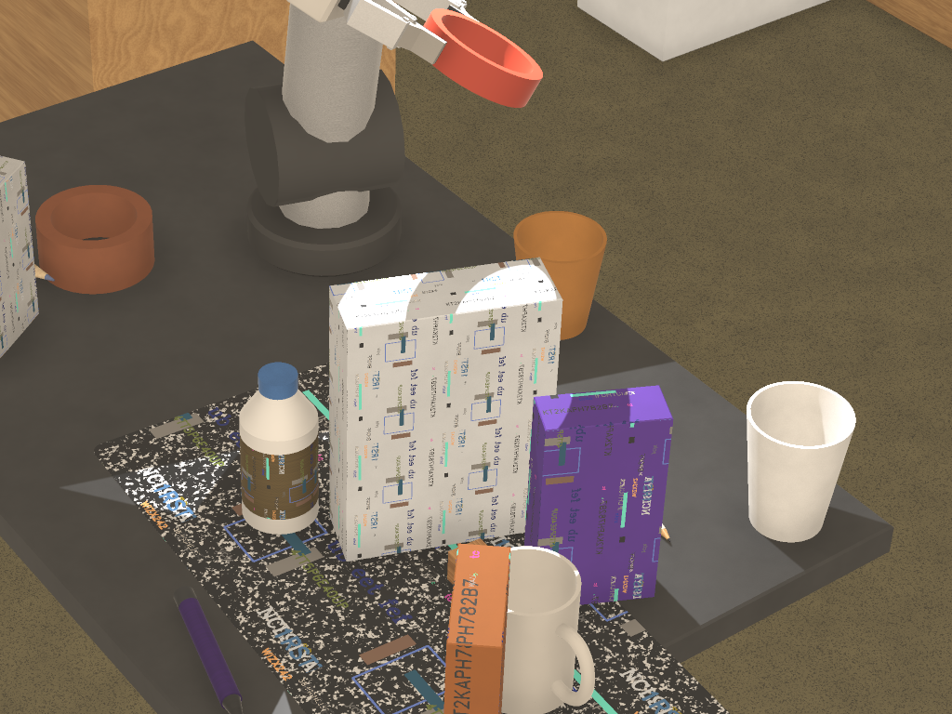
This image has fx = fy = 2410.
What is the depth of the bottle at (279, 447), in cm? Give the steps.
Actual size ≈ 5.9 cm
Opposite edges: (240, 449), (318, 447)
Apparent size = sqrt((318 - 240)^2 + (449 - 447)^2) = 78 px
Depth = focal length * actual size / apparent size = 2410 * 5.9 / 78 = 182.3 cm
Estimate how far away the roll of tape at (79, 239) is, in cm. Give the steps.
Actual size ≈ 10.0 cm
Opposite edges: (37, 242), (152, 236)
Apparent size = sqrt((152 - 37)^2 + (242 - 236)^2) = 115 px
Depth = focal length * actual size / apparent size = 2410 * 10.0 / 115 = 209.6 cm
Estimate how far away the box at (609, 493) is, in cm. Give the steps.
Actual size ≈ 10.0 cm
Opposite edges: (528, 489), (664, 497)
Apparent size = sqrt((664 - 528)^2 + (497 - 489)^2) = 136 px
Depth = focal length * actual size / apparent size = 2410 * 10.0 / 136 = 177.2 cm
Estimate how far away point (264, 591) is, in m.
1.82
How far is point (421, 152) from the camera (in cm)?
347.6
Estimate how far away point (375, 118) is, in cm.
210.0
